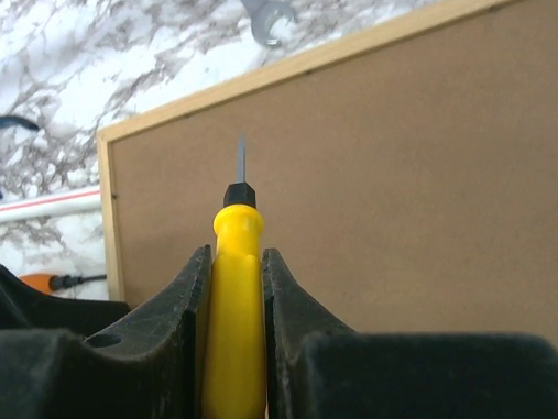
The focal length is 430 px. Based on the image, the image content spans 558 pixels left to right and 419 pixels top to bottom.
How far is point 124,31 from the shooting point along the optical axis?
509mm

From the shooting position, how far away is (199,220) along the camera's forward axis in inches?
14.81

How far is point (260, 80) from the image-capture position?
0.348 metres

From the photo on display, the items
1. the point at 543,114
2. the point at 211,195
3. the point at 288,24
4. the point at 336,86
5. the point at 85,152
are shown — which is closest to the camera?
the point at 543,114

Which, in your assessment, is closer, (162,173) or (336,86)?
(336,86)

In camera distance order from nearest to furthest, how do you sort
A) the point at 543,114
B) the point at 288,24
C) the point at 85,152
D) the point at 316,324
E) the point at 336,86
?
1. the point at 316,324
2. the point at 543,114
3. the point at 336,86
4. the point at 288,24
5. the point at 85,152

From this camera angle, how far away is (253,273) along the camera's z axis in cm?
13.1

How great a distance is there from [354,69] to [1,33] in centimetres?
62.5

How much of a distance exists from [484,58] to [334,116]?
10.5cm

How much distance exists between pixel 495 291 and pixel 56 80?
568 millimetres

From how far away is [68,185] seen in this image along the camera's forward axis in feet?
1.696

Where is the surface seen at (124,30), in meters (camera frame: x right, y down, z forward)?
(-0.187, -0.218, 0.509)

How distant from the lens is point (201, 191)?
1.236ft

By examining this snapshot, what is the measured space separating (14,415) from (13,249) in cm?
62.0

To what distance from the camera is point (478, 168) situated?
0.916ft

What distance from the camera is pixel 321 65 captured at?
0.325m

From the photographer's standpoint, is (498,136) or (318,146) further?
(318,146)

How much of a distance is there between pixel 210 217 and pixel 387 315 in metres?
0.165

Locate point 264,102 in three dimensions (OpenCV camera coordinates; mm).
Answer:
(-12, -87, 351)

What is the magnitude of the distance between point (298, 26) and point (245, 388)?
36.1cm

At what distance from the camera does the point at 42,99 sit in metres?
0.571

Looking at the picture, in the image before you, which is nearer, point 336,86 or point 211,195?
point 336,86

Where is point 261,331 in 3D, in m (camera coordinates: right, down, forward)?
(-0.005, 0.032, 0.113)
